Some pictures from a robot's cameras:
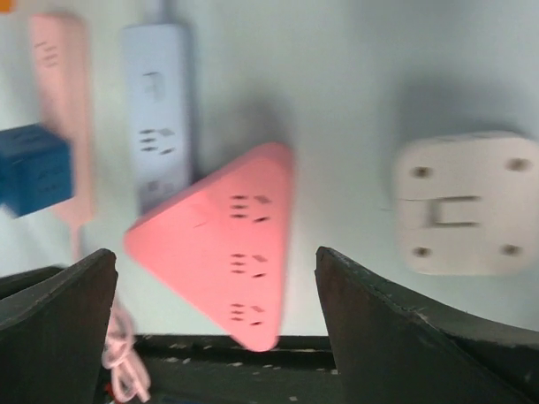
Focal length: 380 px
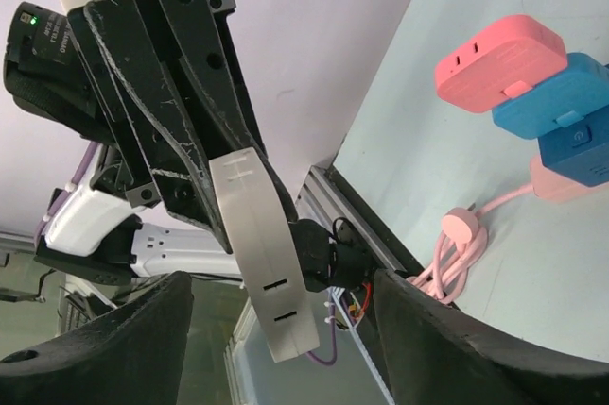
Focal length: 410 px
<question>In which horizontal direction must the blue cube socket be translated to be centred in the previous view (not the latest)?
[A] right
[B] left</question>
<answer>[A] right</answer>
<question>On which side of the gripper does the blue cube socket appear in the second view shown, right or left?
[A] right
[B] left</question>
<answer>[A] right</answer>
